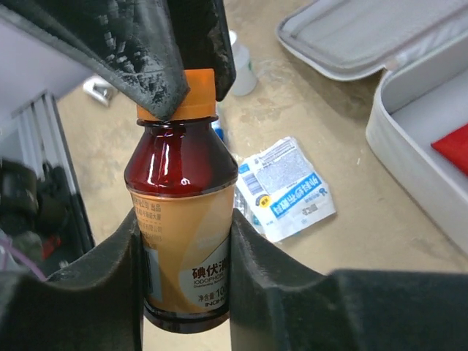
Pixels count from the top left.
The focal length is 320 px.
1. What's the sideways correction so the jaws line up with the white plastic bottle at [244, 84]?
3.1 in right.
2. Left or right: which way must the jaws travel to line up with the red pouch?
Right.
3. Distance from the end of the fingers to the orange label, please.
1.8 in.
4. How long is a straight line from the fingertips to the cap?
2.5 in.
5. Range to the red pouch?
13.1 in.
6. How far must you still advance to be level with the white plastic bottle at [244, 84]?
12.5 in.
